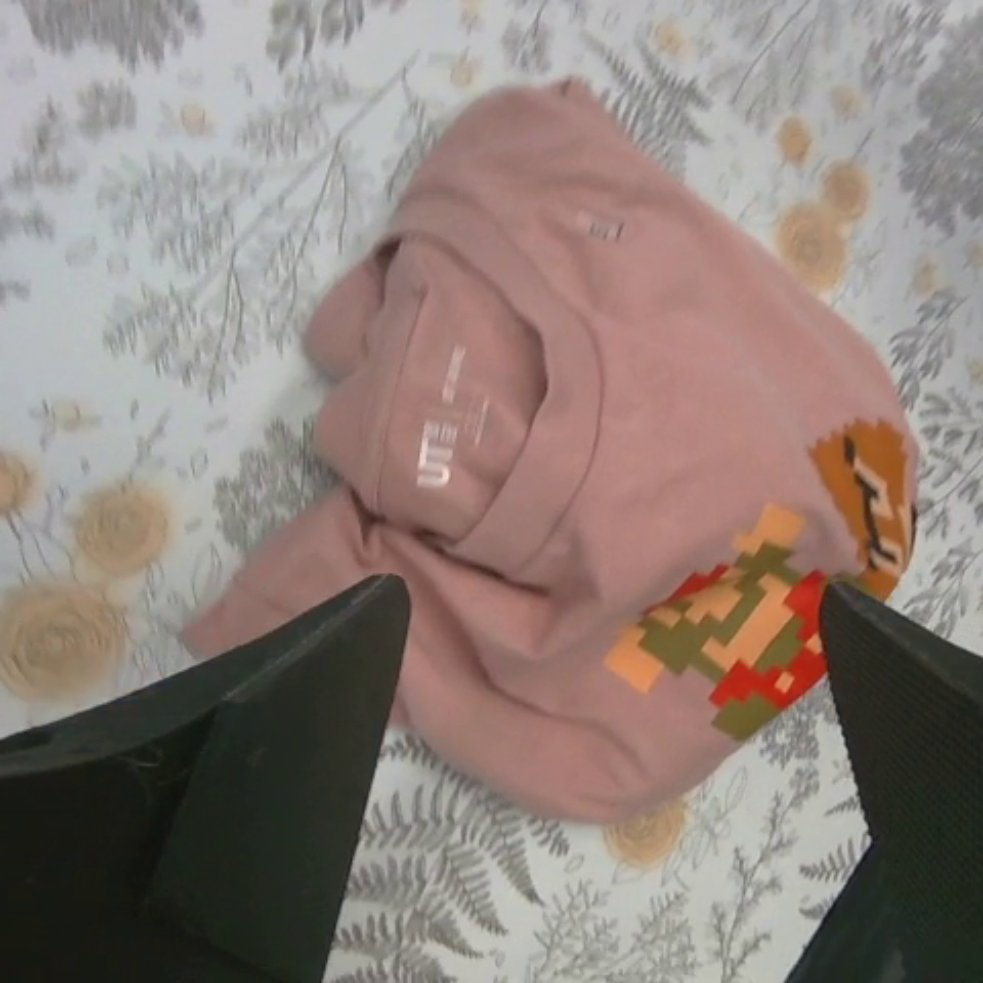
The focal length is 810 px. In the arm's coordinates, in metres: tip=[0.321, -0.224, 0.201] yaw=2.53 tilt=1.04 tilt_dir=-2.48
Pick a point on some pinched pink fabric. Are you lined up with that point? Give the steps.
Pinched pink fabric: at (615, 445)
Spot straight below the gripper: (422, 586)
Offset right in the picture: about 0.053 m
Offset up in the picture: about 0.047 m
Picture right, in the arm's axes = (cos(yaw), sin(yaw)) = (cos(2.53), sin(2.53)) = (-0.819, 0.574)
Picture up, in the arm's axes = (-sin(yaw), cos(yaw)) = (-0.574, -0.819)
Move = offset right * picture right + offset up * picture up = 0.053 * (-0.819, 0.574) + 0.047 * (-0.574, -0.819) = (-0.070, -0.008) m
Target = tip + move = (0.321, -0.224) + (-0.070, -0.008) = (0.251, -0.232) m
Length of the move = sqrt((-0.070)^2 + (-0.008)^2) = 0.070 m
Lined up (within 0.02 m)? 0.070 >= 0.02, so no
